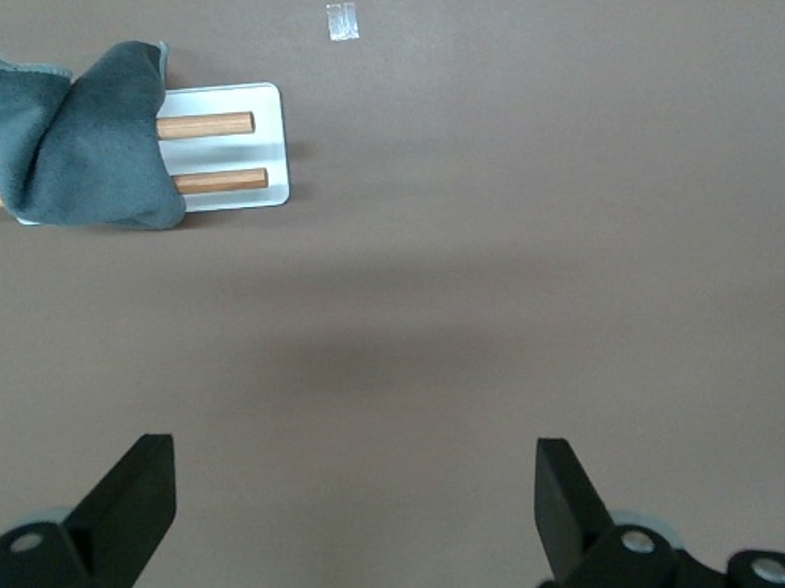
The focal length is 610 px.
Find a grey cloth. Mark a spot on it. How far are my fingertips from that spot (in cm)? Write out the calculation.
Where the fingertips would meet: pixel (358, 448), depth ≈ 16.4 cm
Grey cloth: pixel (70, 150), depth ≈ 38.7 cm
Ahead = object depth − fingertip depth = 38.7 − 16.4 = 22.3 cm
Right of the fingertips ≈ -19.7 cm
Down from the fingertips ≈ -10.4 cm
Straight-line distance = √(ahead² + right² + down²) = √(22.3² + (-19.7)² + (-10.4)²) = 31.5 cm
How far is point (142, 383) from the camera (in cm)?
55.9
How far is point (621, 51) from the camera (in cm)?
53.7
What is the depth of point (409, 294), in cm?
55.8
